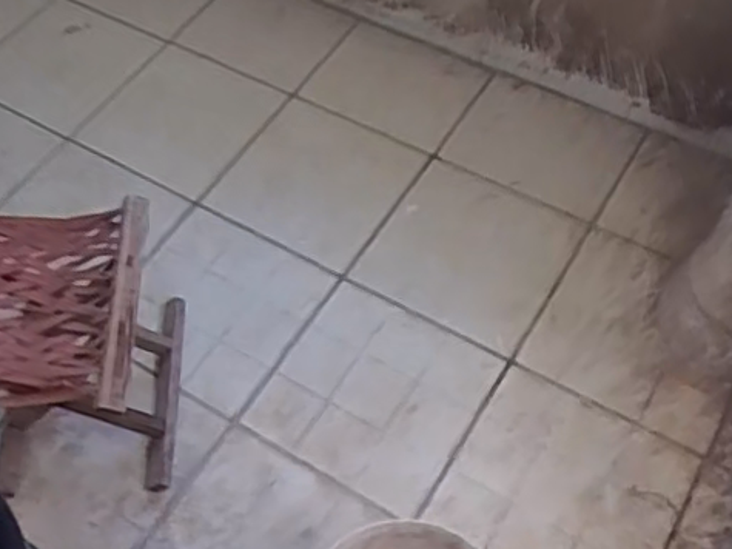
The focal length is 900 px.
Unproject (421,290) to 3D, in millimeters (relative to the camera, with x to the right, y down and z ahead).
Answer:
(92, 27, 1503)

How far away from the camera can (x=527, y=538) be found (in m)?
1.277

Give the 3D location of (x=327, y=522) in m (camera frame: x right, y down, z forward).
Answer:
(-0.055, 0.353, 1.280)

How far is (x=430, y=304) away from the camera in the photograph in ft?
4.866

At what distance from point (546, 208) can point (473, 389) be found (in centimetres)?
40.1

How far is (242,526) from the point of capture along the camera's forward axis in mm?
1277

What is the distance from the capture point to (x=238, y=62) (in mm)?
1857

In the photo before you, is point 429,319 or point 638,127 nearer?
point 429,319

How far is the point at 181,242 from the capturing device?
1.589 m

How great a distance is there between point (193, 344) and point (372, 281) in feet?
1.034

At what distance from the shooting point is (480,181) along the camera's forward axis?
166.9cm

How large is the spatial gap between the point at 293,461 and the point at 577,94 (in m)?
0.911

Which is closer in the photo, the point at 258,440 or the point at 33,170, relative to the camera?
the point at 258,440

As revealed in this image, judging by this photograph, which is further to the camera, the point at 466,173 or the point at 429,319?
the point at 466,173

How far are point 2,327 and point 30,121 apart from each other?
0.769 m

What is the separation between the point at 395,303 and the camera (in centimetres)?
148.7

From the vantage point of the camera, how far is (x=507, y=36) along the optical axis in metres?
1.684

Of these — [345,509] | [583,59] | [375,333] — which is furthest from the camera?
[583,59]

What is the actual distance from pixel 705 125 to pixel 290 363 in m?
0.861

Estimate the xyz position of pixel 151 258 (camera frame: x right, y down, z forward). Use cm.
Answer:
(-38.3, -2.9, 159.0)

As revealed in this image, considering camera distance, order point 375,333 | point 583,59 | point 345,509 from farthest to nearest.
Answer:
1. point 583,59
2. point 375,333
3. point 345,509

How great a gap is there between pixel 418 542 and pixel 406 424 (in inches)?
11.51

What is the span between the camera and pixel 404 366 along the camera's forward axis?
142.3 centimetres
